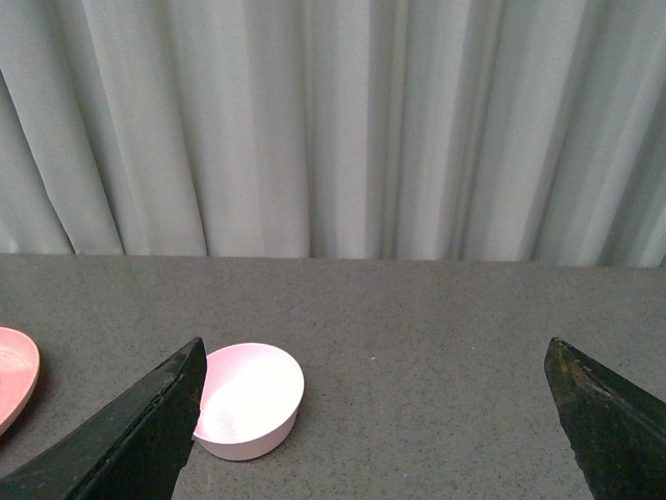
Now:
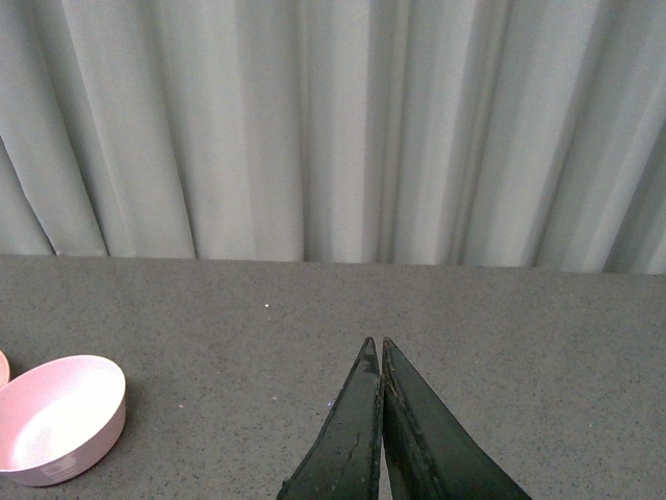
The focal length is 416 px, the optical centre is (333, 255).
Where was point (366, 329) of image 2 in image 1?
[369, 319]
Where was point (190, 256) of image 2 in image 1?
[202, 254]
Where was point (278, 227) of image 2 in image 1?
[285, 225]
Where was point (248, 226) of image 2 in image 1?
[256, 224]
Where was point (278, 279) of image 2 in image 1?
[285, 274]
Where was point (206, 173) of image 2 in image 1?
[217, 174]
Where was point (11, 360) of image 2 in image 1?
[39, 348]
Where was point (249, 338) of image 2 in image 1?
[259, 327]
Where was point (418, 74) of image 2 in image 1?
[417, 78]
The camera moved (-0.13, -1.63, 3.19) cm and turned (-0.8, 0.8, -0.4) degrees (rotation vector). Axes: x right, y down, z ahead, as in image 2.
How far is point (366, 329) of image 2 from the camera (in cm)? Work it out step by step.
In image 1: (369, 319)
Lens distortion: small
Corrected for the turn = (369, 319) rotated by (0.8, -0.8, 0.4) degrees = (363, 313)
Shift in y = 313 - 329 = -16 px
Pixels from centre = 313 - 255 = 58 px
Depth = (focal length * move down - pixels from centre * move ahead) / shift = (416 * (-1.63) - 58 * 3.19) / (-16) = (-678.08 - 185.02) / (-16) = -863.1 / (-16) = 53.9 cm
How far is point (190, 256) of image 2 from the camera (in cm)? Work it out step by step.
In image 1: (202, 254)
Lens distortion: small
Corrected for the turn = (202, 254) rotated by (0.8, -0.8, 0.4) degrees = (196, 247)
Shift in y = 247 - 256 = -9 px, too small to triangulate
Depth ≈ 67.6 cm
